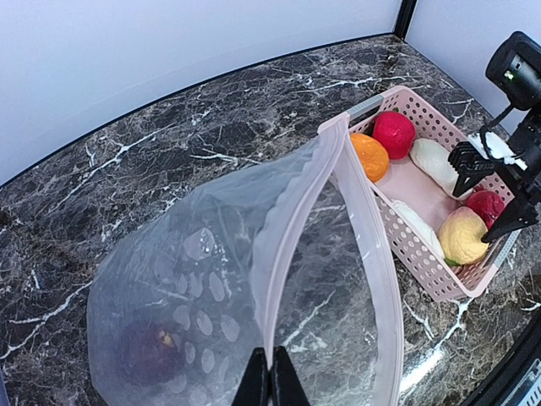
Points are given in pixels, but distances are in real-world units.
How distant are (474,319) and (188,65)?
670mm

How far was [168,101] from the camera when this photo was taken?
0.529 m

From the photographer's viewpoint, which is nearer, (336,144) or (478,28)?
(336,144)

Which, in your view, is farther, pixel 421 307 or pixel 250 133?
pixel 250 133

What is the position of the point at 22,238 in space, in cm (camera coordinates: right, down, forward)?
(-42.9, 6.2, 39.0)

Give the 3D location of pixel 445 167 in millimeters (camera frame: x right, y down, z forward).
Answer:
(279, -57, 383)

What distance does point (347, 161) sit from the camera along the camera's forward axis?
0.422ft

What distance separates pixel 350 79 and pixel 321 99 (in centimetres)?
10.3

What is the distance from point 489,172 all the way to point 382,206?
136mm

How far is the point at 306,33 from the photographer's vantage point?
1.952ft

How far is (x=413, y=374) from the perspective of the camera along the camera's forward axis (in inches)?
11.44

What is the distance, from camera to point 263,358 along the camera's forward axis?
8.1cm

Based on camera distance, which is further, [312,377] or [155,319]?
[312,377]

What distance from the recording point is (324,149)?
13.4 centimetres

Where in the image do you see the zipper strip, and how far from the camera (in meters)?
(376, 245), 0.114 meters

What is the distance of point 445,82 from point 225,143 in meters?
0.553

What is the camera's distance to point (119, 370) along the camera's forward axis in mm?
280

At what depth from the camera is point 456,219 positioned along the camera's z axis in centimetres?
32.8
